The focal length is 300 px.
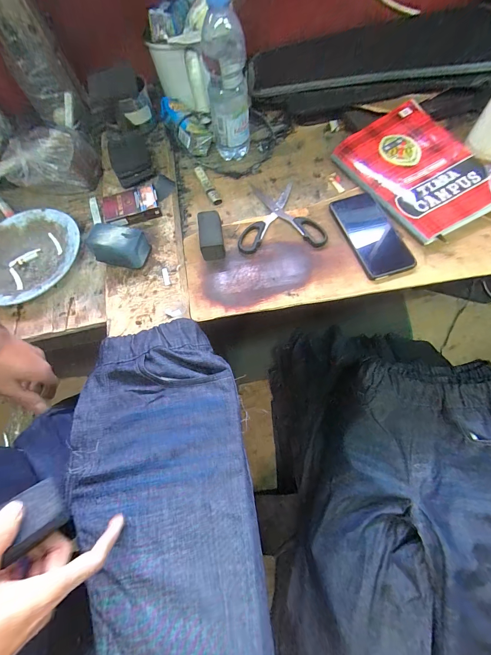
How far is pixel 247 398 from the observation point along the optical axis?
1.232m

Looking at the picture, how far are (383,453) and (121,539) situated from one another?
49.8 cm

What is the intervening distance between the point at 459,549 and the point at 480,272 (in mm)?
491

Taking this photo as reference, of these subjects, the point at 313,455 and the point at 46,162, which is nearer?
the point at 46,162

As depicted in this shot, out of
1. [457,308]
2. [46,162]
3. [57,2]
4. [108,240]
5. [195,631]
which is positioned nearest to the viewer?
[195,631]

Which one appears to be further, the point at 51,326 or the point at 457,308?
the point at 457,308

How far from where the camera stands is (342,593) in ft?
1.958

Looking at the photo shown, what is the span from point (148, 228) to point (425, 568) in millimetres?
797

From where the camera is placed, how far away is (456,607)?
53.2 cm

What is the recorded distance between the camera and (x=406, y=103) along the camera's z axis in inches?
21.68

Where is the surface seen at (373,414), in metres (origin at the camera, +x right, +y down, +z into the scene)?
(0.262, 0.177, 0.606)

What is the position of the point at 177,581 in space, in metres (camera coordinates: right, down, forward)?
(-0.072, 0.267, 0.312)

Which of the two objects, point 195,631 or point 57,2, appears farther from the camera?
point 57,2

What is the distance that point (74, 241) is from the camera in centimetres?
50.7

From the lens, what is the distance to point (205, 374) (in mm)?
392

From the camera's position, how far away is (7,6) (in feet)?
1.640

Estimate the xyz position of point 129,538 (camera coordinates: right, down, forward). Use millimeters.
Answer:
(-130, 236, 332)

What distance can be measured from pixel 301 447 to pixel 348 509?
0.978 ft

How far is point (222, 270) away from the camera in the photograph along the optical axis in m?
0.487

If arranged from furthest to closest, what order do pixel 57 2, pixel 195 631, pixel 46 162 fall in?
pixel 57 2 → pixel 46 162 → pixel 195 631

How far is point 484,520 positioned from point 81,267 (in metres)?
0.866

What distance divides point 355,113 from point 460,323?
1033mm

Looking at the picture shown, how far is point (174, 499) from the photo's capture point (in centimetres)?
34.3
